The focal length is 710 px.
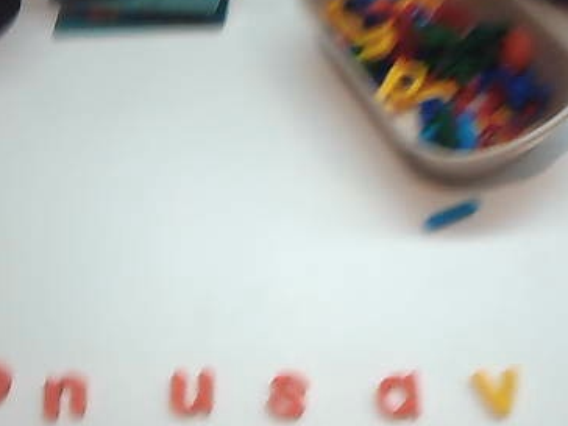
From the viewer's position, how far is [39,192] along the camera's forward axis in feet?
1.52

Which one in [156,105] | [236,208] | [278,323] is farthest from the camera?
[156,105]

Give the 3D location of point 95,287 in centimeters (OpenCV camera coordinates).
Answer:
(-11.1, 4.4, 41.9)

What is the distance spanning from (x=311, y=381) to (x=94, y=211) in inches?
7.09

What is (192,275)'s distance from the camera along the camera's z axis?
413 mm

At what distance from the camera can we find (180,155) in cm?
46.1

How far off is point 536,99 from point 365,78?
10.1 centimetres

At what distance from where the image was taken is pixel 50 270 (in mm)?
431

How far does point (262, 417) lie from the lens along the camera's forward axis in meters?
0.36

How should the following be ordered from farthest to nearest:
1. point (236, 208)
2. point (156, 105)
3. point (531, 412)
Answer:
1. point (156, 105)
2. point (236, 208)
3. point (531, 412)

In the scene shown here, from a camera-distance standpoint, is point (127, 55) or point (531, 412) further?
point (127, 55)

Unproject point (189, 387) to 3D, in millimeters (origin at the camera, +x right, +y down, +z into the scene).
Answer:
(-51, 94, 375)

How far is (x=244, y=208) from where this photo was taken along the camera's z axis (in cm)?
43.1

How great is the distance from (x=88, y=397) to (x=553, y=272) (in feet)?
0.85

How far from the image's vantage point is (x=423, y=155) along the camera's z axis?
37.9 centimetres

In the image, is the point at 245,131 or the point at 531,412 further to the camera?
the point at 245,131

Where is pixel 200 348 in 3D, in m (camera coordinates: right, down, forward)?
(-0.046, 0.075, 0.387)

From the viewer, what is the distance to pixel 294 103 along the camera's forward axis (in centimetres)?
46.9

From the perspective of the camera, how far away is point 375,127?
1.468 ft

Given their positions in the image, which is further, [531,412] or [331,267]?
[331,267]

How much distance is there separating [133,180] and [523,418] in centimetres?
27.2

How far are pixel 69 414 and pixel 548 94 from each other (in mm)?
323

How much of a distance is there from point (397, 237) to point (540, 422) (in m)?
0.12
